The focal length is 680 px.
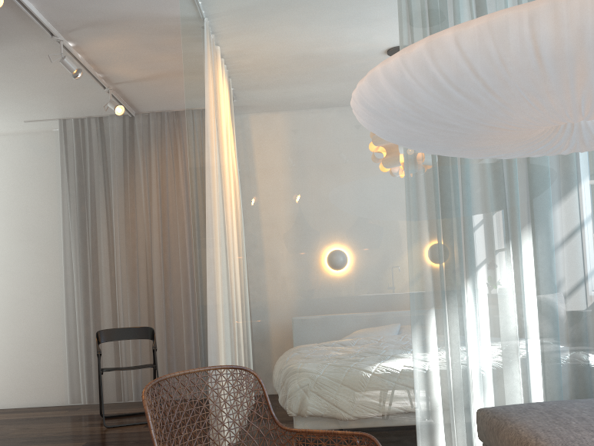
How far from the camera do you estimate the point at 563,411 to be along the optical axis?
9.06ft

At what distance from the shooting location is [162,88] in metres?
5.85

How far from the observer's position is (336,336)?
133 inches

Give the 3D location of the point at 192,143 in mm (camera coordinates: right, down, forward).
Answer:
(-534, -404, 3483)

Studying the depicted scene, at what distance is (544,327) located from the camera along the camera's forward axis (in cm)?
337

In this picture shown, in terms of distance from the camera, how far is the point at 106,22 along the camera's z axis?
442 cm

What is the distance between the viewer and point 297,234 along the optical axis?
3.43 m

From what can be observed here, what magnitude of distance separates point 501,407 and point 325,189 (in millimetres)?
1327

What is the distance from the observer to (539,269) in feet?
11.1

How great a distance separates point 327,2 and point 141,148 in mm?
3373

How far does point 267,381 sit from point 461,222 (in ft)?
4.09

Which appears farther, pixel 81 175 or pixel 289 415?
pixel 81 175

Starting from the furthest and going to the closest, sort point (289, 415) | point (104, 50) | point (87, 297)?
point (87, 297), point (104, 50), point (289, 415)

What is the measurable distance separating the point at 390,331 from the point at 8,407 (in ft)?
15.8

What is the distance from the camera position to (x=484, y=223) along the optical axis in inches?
135

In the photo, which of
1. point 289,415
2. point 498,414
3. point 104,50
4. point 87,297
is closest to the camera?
point 498,414

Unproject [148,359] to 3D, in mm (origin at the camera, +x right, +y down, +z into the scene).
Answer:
(-1406, 1292, 6327)

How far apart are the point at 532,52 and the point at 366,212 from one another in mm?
1766

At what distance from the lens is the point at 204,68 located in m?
3.52

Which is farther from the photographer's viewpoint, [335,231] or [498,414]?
[335,231]

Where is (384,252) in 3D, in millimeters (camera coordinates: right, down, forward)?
(437, 149, 3414)

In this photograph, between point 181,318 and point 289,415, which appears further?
point 181,318

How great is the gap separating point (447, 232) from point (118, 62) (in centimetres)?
299
